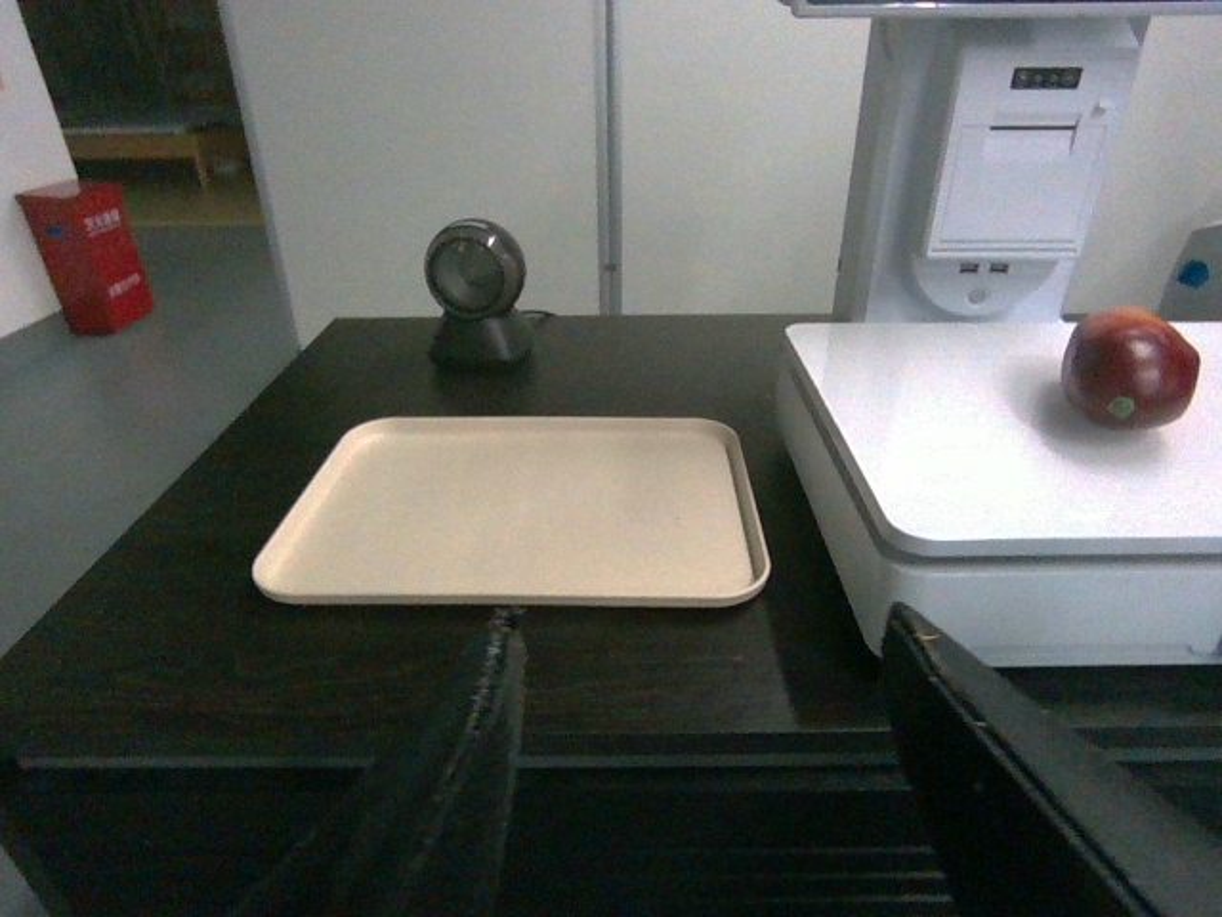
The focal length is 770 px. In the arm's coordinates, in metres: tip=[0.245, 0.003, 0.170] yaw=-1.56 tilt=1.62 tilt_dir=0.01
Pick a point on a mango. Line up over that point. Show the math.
Mango: pixel (1129, 367)
Spot straight below the gripper: below the picture
Error right in the picture ≈ 0.248 m
Error up in the picture ≈ 0.293 m
Picture right, in the arm's axes = (cos(yaw), sin(yaw)) = (cos(-1.56), sin(-1.56)) = (0.011, -1.000)
Picture up, in the arm's axes = (-sin(yaw), cos(yaw)) = (1.000, 0.011)
Move = error right × picture right + error up × picture up = 0.248 × (0.011, -1.000) + 0.293 × (1.000, 0.011) = (0.296, -0.245) m
Goal = tip + move = (0.245, 0.003) + (0.296, -0.245) = (0.541, -0.242) m
Distance to move = √(0.296² + (-0.245)²) = 0.384 m
Already lined up (within 0.02 m)? 0.384 ≥ 0.02, so no
